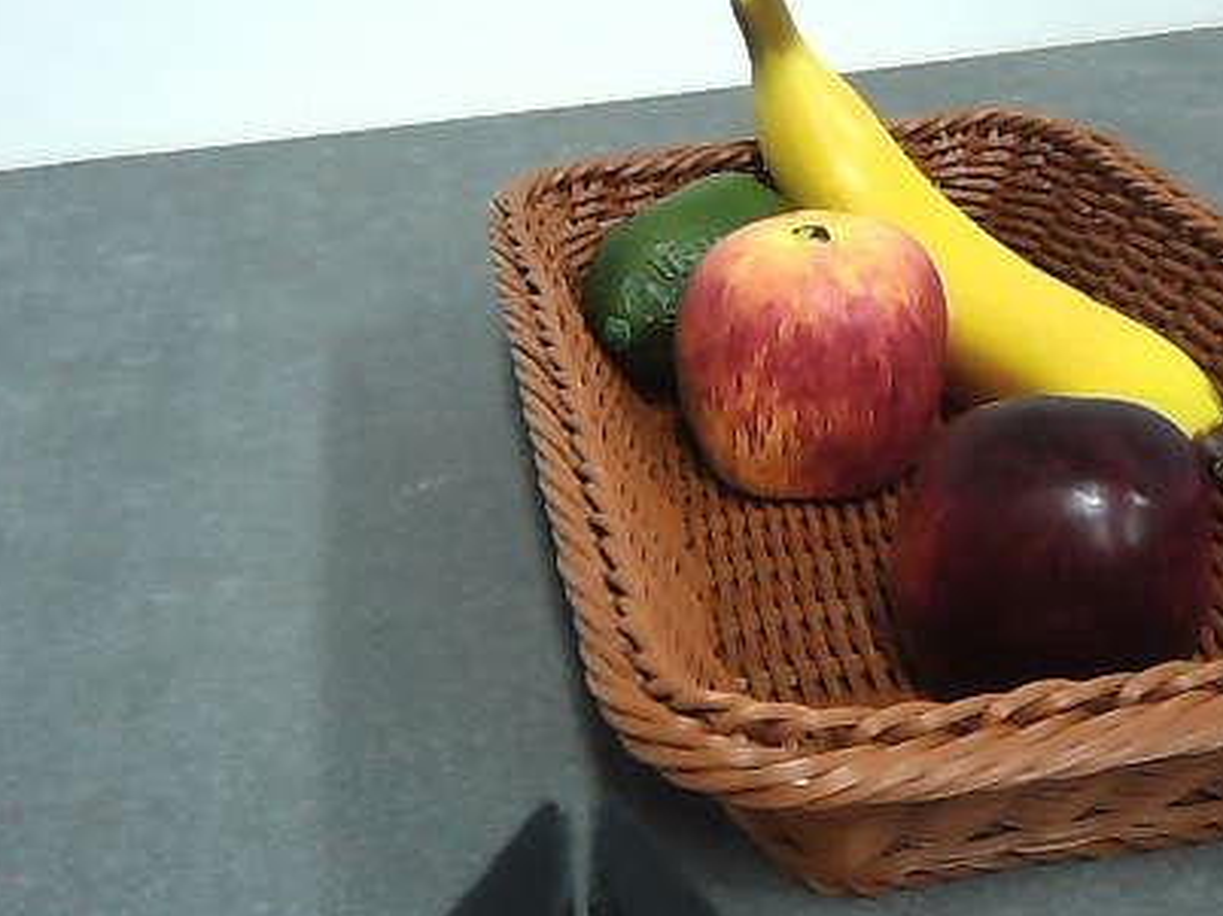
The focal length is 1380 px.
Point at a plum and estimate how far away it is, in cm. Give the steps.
Location: (1048, 534)
Edges: (890, 562), (1215, 512)
Span in pixels = √((1215 - 890)² + (562 - 512)²) = 329 px
True span ≈ 6.3 cm
Depth = focal length · true span / span in pixels = 1380 · 6.3 / 329 = 26.4 cm
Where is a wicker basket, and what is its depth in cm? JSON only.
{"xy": [652, 582], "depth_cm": 26.8}
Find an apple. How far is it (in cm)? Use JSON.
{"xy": [810, 351], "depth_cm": 32.7}
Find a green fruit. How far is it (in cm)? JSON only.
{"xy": [664, 263], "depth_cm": 38.7}
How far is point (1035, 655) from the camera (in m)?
0.272
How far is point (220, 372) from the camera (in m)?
0.476
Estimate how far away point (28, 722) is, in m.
0.327
